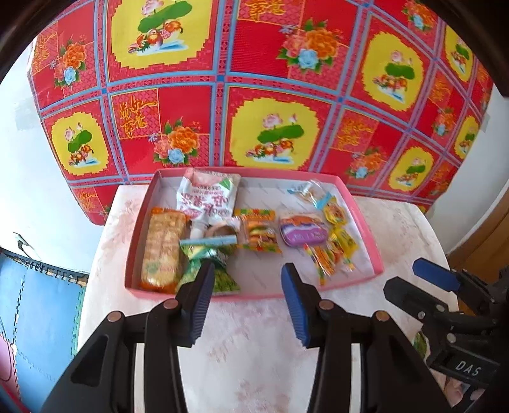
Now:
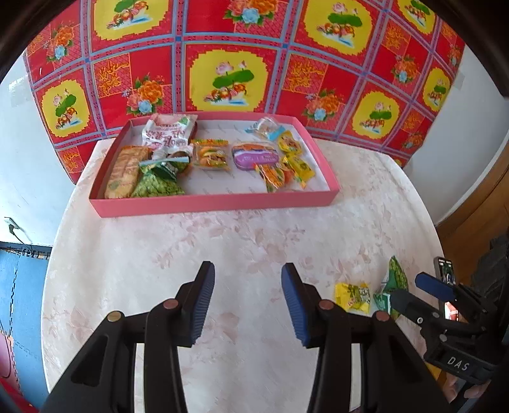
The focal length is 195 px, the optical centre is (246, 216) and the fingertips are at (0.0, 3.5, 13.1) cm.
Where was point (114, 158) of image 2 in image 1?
[144, 223]
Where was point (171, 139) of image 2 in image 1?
[212, 208]
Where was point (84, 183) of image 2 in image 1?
[109, 246]
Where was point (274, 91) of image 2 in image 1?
[322, 149]
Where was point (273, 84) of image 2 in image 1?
[322, 142]
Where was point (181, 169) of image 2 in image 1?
[230, 253]
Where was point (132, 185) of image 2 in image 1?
[175, 272]
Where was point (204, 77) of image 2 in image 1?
[248, 130]
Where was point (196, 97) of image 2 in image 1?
[237, 150]
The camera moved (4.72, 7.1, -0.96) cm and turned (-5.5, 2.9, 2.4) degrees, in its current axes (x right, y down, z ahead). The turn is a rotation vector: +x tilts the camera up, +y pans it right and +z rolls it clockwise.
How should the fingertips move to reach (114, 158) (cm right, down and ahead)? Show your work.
In image 1: (144, 223)
Lens distortion: too large to triangulate
Estimated depth ≈ 20.4 cm
Right of the camera ≈ -17.3 cm
Down from the camera ≈ -7.6 cm
Offset = (right, down, depth) - fingertips = (-17.3, -7.6, 20.4) - (0.0, 3.5, 13.1) = (-17.3, -11.1, 7.3) cm
Between the fingers? no
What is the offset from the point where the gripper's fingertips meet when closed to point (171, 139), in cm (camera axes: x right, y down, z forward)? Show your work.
In image 1: (212, 208)
Lens distortion: too large to triangulate
Estimated depth ≈ 22.5 cm
Right of the camera ≈ -9.7 cm
Down from the camera ≈ -9.9 cm
Offset = (right, down, depth) - fingertips = (-9.7, -9.9, 22.5) - (0.0, 3.5, 13.1) = (-9.7, -13.4, 9.4) cm
Between the fingers? no
